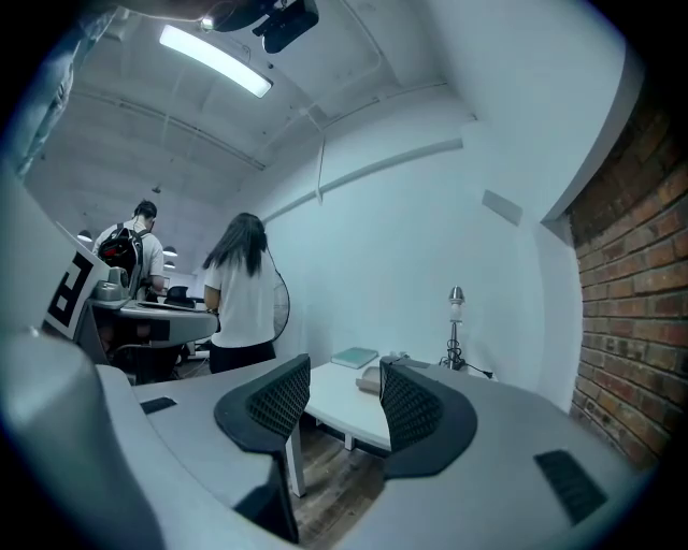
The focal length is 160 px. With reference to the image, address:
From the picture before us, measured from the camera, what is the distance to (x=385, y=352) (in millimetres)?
886

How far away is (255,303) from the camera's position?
2.346 feet

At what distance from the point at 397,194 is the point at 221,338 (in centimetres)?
130.6

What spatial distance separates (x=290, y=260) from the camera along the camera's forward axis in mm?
1523

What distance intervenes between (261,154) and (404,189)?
2396mm

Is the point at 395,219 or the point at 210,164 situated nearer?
the point at 395,219

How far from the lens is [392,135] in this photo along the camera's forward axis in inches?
40.75

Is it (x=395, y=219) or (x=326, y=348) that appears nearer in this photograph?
(x=395, y=219)

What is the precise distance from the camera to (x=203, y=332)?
0.441 feet

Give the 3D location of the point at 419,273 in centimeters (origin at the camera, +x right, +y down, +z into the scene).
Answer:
(41.7, -1.3, 86.2)

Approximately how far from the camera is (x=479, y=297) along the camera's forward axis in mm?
667

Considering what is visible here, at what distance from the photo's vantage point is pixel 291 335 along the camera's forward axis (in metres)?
1.351

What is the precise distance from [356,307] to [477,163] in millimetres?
1227

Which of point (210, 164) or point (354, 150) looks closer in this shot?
point (354, 150)

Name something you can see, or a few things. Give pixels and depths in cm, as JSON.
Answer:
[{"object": "case", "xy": [373, 377], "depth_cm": 54.2}]

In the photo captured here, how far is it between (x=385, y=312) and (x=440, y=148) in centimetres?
117.7

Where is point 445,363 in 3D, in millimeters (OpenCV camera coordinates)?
(464, 407, 629)

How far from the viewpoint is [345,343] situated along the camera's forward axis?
1.044 metres
